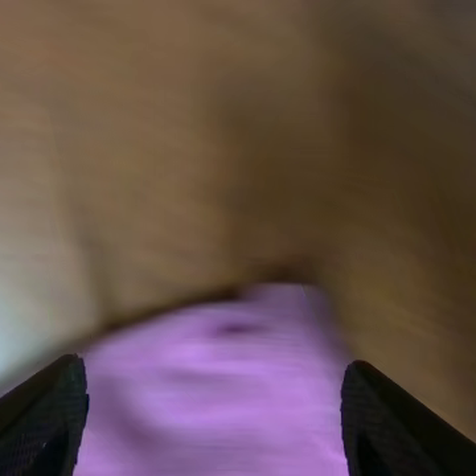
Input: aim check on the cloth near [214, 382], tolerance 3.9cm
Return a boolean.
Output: False
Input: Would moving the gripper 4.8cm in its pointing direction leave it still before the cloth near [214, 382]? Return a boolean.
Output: True
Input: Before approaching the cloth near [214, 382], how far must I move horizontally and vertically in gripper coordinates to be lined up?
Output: 0.1cm to the right and 8.5cm down
